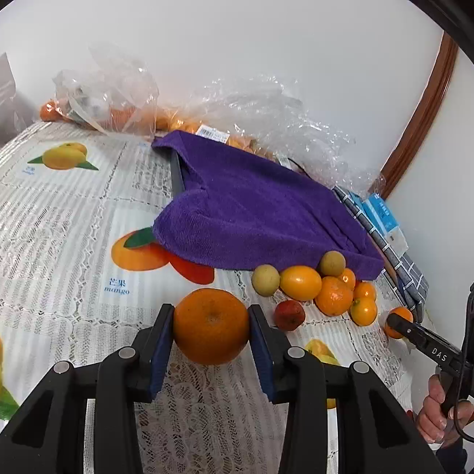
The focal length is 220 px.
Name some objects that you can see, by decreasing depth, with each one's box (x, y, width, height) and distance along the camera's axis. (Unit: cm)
- blue and white package: [350, 193, 58, 64]; 43.9 cm
- clear plastic bag: [158, 76, 226, 122]; 41.8 cm
- purple towel: [152, 131, 232, 149]; 25.1 cm
- clear plastic bag: [43, 43, 116, 97]; 21.0 cm
- round brown fruit: [318, 250, 28, 27]; 19.9 cm
- oval yellow-orange fruit: [280, 265, 42, 36]; 18.1 cm
- round brown fruit: [252, 264, 28, 32]; 17.3 cm
- round brown fruit: [274, 300, 31, 31]; 15.8 cm

